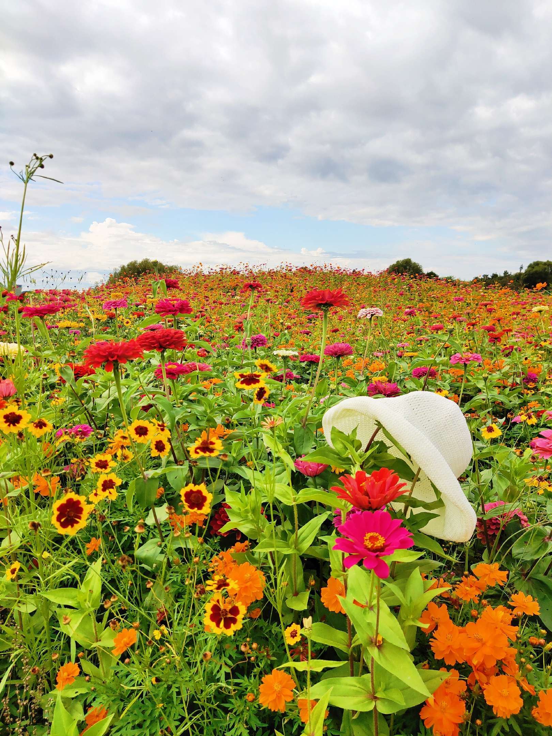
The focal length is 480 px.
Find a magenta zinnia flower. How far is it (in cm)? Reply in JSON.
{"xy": [371, 539], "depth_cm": 58.3}
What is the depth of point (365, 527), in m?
0.591
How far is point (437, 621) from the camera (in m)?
0.827
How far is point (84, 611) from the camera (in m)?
0.828
